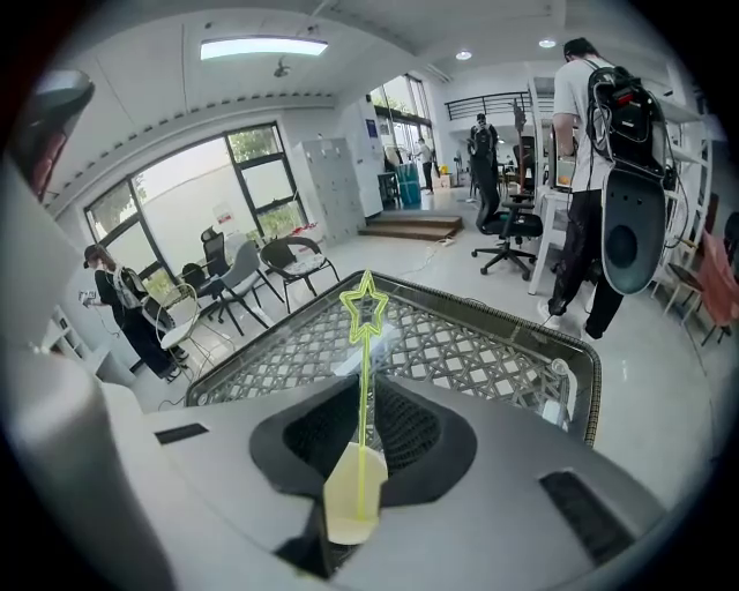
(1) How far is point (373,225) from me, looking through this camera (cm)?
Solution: About 322.0 centimetres from the camera.
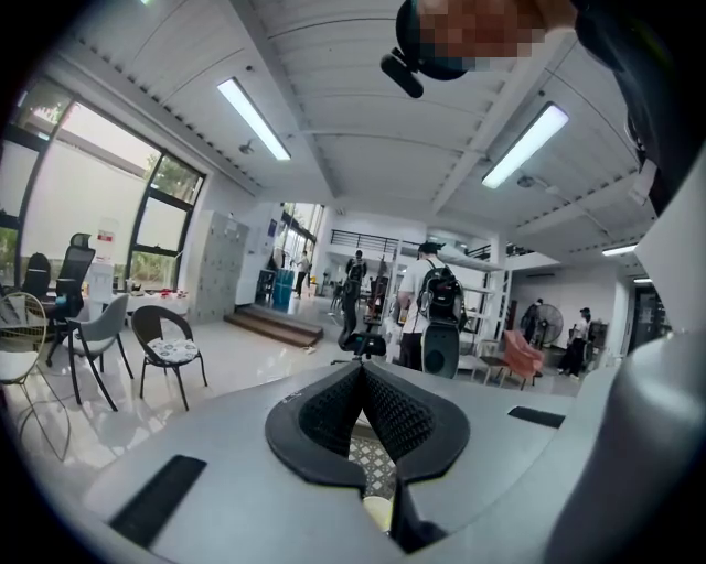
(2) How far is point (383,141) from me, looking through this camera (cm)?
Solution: About 164.6 centimetres from the camera.
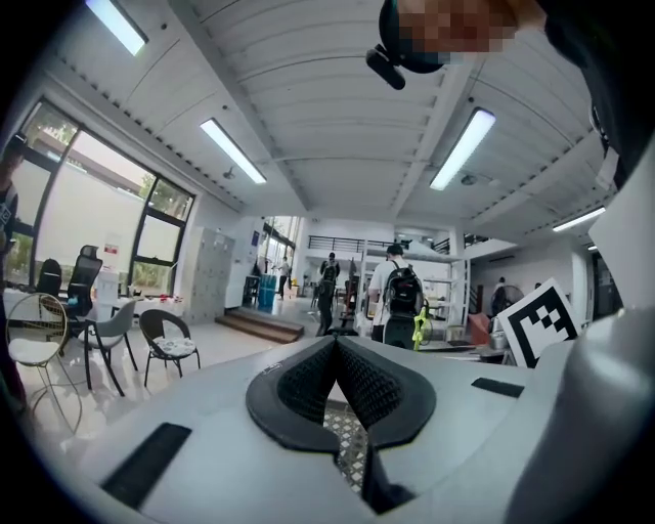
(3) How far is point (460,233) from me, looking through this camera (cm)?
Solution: About 277.6 centimetres from the camera.
